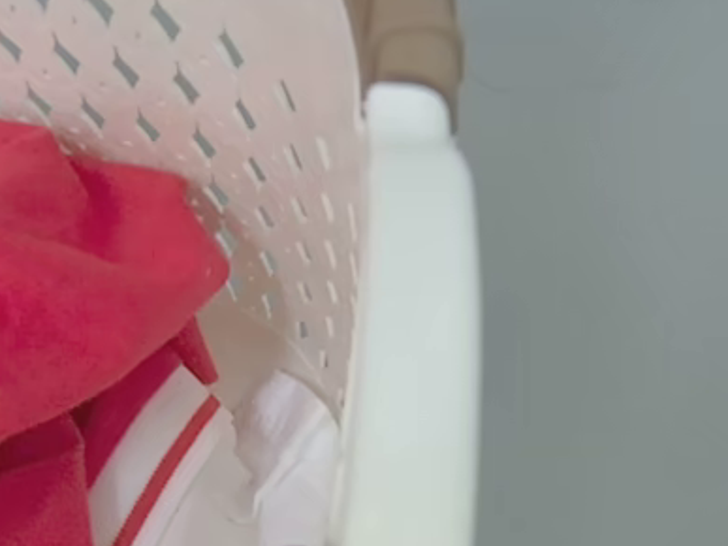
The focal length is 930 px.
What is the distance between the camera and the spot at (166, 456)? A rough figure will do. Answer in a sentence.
From the viewpoint of this photo, the spot at (166, 456) is 17 centimeters away.
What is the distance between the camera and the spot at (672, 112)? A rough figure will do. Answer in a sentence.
From the viewpoint of this photo, the spot at (672, 112) is 26 centimeters away.
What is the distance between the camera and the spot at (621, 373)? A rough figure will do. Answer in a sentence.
From the viewpoint of this photo, the spot at (621, 373) is 24 centimeters away.
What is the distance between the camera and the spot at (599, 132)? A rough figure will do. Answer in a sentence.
From the viewpoint of this photo, the spot at (599, 132) is 26 centimeters away.
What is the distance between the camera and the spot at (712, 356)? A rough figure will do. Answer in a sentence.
From the viewpoint of this photo, the spot at (712, 356) is 24 centimeters away.
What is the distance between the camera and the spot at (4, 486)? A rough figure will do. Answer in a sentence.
From the viewpoint of this photo, the spot at (4, 486) is 16 centimeters away.
